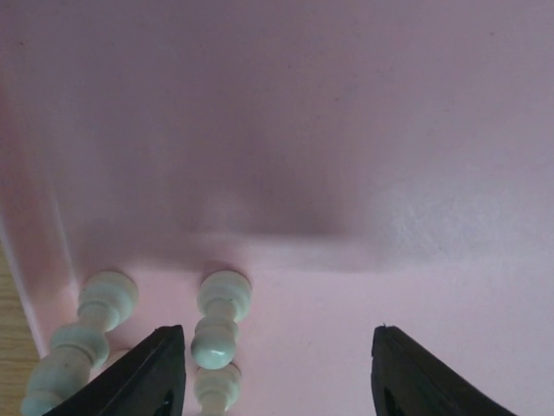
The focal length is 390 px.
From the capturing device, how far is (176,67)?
0.302 ft

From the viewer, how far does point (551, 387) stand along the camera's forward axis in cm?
13.2

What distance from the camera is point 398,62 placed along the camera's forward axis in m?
0.091

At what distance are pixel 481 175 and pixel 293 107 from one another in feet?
0.175

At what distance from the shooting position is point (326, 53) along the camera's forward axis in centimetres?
9.0

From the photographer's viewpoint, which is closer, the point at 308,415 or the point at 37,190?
the point at 37,190

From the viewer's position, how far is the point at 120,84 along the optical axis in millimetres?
94

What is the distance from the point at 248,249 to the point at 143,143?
0.135ft

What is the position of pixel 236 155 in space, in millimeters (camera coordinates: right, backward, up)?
(-11, -101, 14)

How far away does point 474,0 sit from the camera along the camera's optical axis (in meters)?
0.085

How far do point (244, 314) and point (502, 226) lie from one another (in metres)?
0.078

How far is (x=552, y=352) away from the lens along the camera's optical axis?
0.126 metres

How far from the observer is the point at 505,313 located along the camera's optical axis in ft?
0.394

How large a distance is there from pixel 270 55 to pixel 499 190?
7.1 cm

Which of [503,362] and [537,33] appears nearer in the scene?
[537,33]

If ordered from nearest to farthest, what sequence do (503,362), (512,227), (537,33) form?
(537,33), (512,227), (503,362)

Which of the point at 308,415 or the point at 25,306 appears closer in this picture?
the point at 25,306

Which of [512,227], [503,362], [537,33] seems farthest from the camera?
[503,362]

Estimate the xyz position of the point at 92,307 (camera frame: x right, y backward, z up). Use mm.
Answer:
(-52, -108, -28)

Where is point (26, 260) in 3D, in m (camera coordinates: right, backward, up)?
(-0.068, -0.104, -0.014)

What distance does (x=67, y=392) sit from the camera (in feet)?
0.277

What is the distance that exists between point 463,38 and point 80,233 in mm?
113
